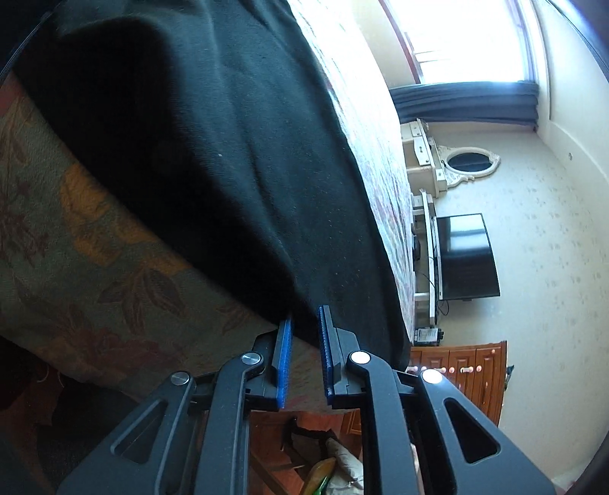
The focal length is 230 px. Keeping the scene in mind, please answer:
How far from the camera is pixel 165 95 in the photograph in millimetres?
66

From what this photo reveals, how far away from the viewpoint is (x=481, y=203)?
6.762 ft

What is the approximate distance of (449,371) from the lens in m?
1.173

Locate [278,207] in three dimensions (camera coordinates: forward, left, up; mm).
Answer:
(129, 14, 26)

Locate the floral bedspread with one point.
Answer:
(99, 267)

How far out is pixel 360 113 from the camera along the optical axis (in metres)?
0.406

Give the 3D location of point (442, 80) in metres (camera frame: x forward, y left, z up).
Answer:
(2.165, -1.968, 2.461)

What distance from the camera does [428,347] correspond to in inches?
54.96

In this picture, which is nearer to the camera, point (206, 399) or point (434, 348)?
point (206, 399)

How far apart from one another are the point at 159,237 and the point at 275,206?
6.4 cm

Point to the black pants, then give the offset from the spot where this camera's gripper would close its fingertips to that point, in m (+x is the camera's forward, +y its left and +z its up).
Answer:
(236, 160), offset (-0.031, 0.031, 0.078)

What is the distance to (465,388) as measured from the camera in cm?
103.7

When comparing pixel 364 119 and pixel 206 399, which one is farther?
pixel 364 119

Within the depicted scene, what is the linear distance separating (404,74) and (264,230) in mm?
3566

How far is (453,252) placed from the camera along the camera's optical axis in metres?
1.795

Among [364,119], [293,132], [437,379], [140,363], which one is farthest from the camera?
[364,119]

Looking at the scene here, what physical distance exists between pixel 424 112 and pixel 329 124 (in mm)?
3427

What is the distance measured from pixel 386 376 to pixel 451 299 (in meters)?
1.932

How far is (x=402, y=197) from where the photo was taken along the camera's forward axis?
29.45 inches
